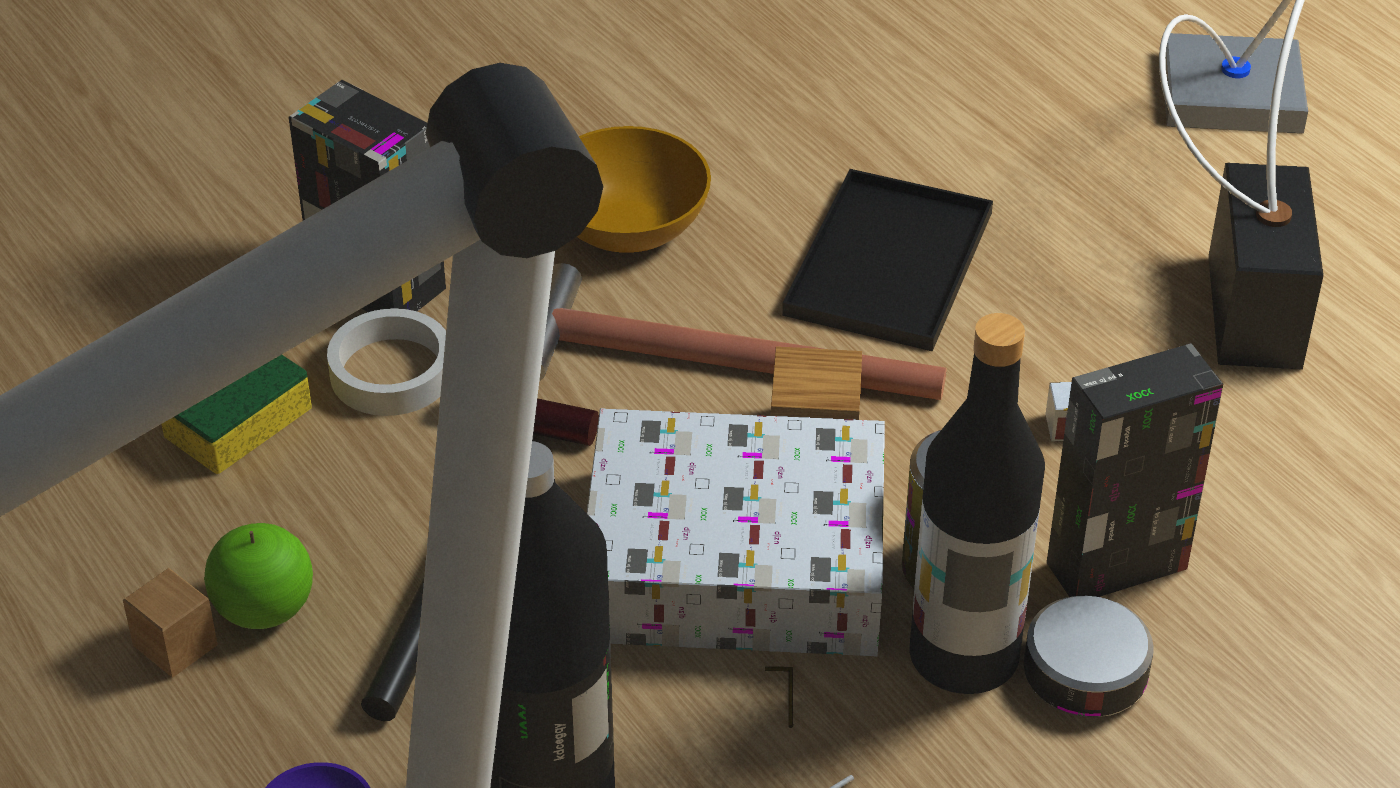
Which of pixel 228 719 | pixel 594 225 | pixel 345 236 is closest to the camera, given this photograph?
pixel 345 236

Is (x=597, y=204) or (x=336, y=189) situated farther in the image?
(x=336, y=189)

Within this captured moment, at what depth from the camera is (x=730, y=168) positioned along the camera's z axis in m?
2.18

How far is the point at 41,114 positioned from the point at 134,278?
0.24m

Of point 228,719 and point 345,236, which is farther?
point 228,719

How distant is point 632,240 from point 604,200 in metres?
0.10

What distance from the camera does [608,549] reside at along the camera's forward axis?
1.78 metres

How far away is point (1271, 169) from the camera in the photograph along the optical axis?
196.9 cm

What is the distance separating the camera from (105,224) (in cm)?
212.5

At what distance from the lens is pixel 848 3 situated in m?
2.35

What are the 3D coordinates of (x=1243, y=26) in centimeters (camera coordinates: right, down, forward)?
(48.4, -32.7, 232.4)

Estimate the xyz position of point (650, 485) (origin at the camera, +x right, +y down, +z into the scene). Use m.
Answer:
(-0.035, 0.064, 1.822)

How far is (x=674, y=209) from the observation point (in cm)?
212.8

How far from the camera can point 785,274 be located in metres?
2.08

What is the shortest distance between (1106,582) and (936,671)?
14.9 cm

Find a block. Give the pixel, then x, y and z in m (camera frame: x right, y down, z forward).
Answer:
(170, 622), at (-0.355, 0.153, 1.752)

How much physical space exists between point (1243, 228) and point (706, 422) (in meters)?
0.44

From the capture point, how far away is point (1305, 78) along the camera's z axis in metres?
2.27

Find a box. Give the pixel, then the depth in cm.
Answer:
(741,530), 179.1 cm
